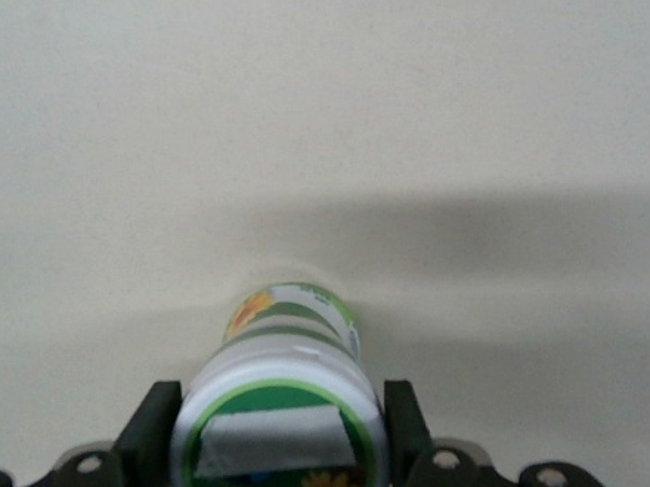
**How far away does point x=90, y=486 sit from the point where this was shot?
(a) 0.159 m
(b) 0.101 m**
(b) 0.101 m

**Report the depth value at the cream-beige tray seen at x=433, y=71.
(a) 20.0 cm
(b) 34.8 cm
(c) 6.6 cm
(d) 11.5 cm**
(a) 20.0 cm

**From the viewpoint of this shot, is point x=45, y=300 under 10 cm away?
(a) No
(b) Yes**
(a) No

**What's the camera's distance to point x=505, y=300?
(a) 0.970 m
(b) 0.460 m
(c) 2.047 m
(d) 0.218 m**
(d) 0.218 m

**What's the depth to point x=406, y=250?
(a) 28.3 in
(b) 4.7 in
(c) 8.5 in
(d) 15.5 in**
(c) 8.5 in

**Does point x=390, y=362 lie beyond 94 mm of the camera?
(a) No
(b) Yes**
(b) Yes

